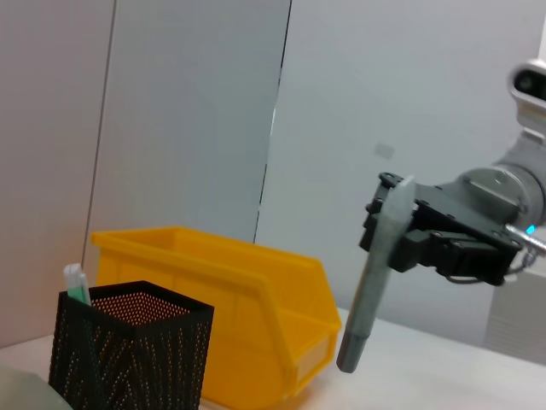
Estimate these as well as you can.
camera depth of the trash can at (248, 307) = 43.0 cm
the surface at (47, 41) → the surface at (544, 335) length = 159.6 cm
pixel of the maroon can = Not in the image
